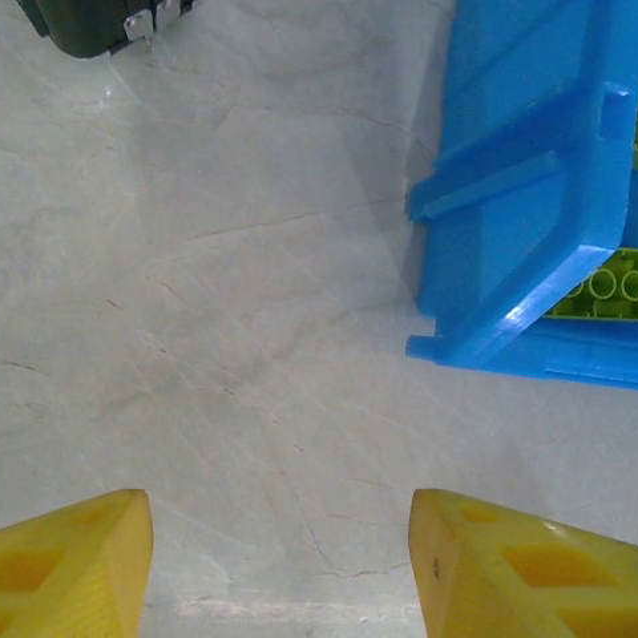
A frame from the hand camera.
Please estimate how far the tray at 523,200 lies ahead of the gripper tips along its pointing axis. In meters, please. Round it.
0.08 m
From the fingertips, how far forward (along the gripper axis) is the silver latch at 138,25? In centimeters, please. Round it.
14 cm
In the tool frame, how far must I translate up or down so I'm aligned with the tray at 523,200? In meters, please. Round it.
up by 0.04 m
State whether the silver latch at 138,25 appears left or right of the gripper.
left
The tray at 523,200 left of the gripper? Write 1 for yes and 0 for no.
0
